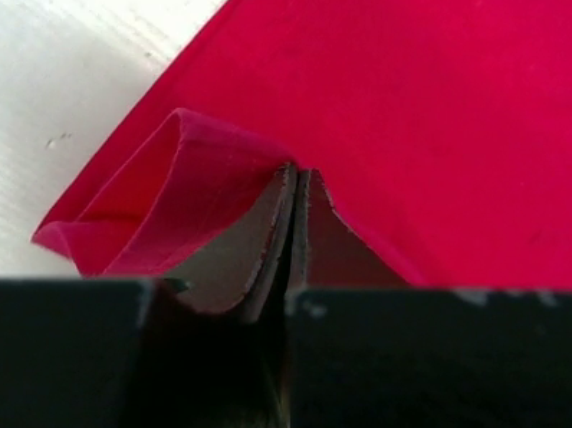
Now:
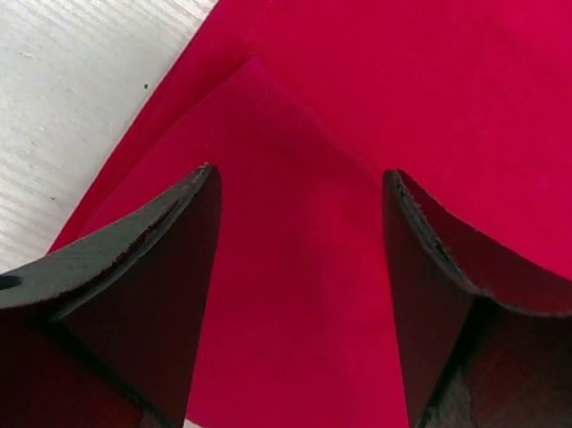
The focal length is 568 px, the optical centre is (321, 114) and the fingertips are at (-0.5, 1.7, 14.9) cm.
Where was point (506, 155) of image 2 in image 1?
[547, 95]
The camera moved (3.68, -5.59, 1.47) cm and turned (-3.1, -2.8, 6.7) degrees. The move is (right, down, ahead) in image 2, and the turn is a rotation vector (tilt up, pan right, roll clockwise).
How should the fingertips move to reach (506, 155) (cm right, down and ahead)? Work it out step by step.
Match in image 1: (547, 95)
Lens distortion: small
With the camera's turn undone = (547, 95) rotated by (3.1, 2.8, -6.7) degrees = (575, 35)
Disparity in y = 35 - 155 = -120 px
Pixels from centre = 35 - 114 = -79 px
Depth = (focal length · move down - pixels from centre · move ahead) / disparity = (568 · (-5.59) - (-79) · 1.47) / (-120) = (-3175.12 - (-116.13)) / (-120) = -3058.99 / (-120) = 25.5 cm
Right of the camera = (x - centre x) · depth / focal length = (506 - 321) · 25.5 / 568 = 8.3 cm
Down from the camera = (y - centre y) · depth / focal length = (155 - 114) · 25.5 / 568 = 1.8 cm
Offset = (right, down, depth) - fingertips = (8.3, 1.8, 25.5) - (-0.5, 1.7, 14.9) = (8.8, 0.1, 10.6) cm
Between the fingers? no
